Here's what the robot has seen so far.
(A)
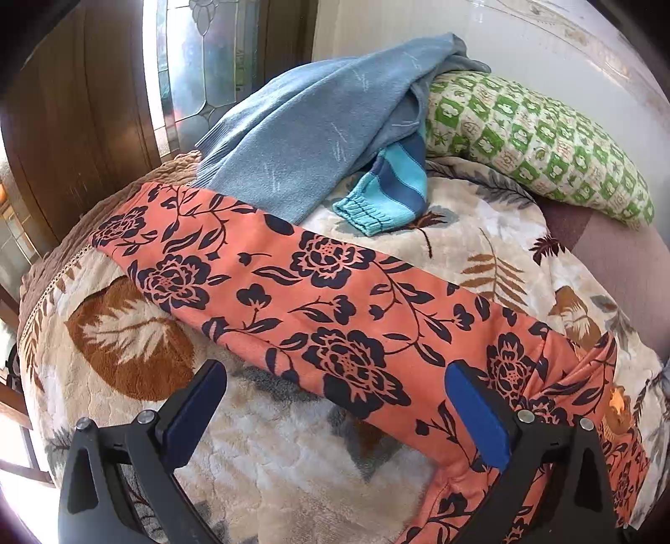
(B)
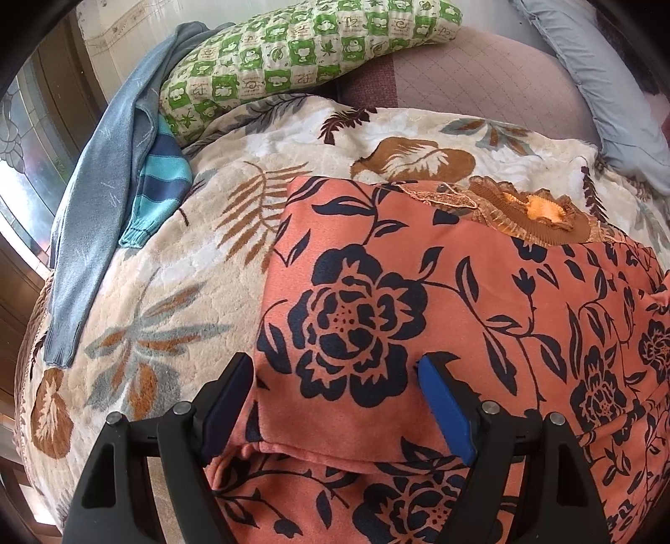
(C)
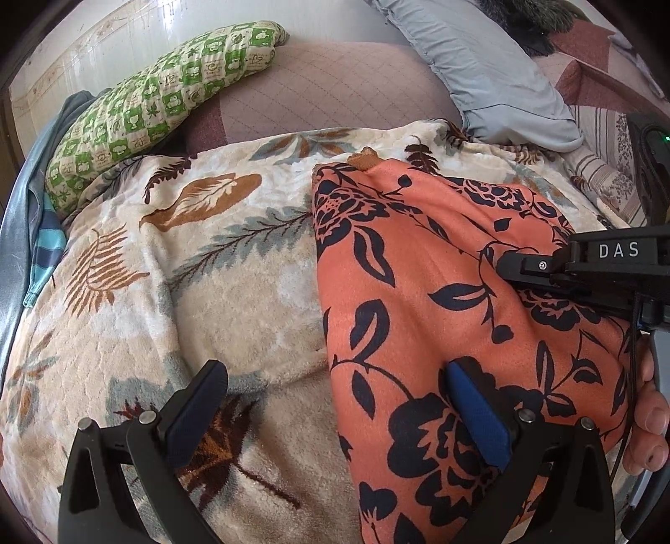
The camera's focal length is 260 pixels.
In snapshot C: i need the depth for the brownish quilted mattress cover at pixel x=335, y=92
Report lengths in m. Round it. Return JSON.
{"result_m": 0.35}
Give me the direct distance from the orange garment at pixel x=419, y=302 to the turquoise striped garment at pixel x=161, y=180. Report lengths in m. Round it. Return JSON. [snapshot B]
{"result_m": 0.34}
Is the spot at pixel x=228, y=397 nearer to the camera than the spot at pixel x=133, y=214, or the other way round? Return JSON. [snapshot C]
{"result": "spot at pixel x=228, y=397"}
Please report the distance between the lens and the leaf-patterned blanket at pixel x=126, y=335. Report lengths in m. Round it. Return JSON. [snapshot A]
{"result_m": 0.15}
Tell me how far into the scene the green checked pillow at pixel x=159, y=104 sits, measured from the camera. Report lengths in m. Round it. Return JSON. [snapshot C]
{"result_m": 0.25}
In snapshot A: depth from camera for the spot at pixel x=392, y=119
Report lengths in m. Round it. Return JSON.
{"result_m": 0.28}
